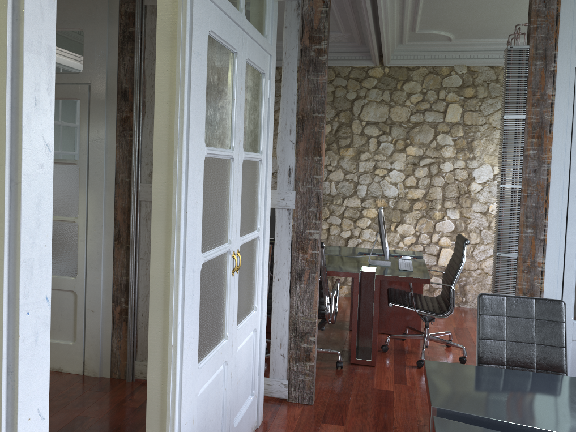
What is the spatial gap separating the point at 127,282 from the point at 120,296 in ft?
0.38

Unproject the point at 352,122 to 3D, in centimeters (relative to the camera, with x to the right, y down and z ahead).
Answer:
(77, -113, 595)

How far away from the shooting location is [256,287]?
2870 millimetres

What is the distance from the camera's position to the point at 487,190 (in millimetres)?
5709

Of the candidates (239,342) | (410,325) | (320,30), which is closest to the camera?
(239,342)

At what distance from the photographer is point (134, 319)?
3.57 m

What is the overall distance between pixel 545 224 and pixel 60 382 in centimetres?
331

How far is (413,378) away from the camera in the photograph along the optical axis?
12.6 feet

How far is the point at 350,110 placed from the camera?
5.96 meters

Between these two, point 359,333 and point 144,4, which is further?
point 359,333

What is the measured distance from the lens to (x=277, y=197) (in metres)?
3.27

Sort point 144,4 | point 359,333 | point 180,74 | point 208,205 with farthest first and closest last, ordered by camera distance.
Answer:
point 359,333
point 144,4
point 208,205
point 180,74

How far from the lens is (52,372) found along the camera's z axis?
12.1 feet

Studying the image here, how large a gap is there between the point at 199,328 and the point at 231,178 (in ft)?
2.25

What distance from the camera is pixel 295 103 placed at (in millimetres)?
3201

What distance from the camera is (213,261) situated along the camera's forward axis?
2.17m

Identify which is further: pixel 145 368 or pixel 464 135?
pixel 464 135

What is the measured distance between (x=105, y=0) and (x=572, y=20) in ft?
9.68

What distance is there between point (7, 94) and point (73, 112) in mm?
2787

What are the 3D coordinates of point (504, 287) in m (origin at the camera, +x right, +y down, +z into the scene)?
(1.25, 0.41, 2.93)

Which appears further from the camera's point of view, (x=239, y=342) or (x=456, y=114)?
(x=456, y=114)

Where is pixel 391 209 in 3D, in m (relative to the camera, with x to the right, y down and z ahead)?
(1.22, -0.08, 5.96)

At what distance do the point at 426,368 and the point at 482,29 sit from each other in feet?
12.7
